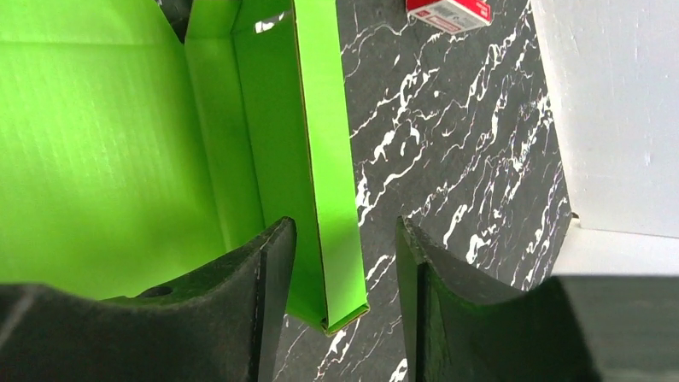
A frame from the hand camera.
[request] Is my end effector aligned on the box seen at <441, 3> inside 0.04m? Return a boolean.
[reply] false
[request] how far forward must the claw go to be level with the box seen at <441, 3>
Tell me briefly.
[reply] 0.193m or so.
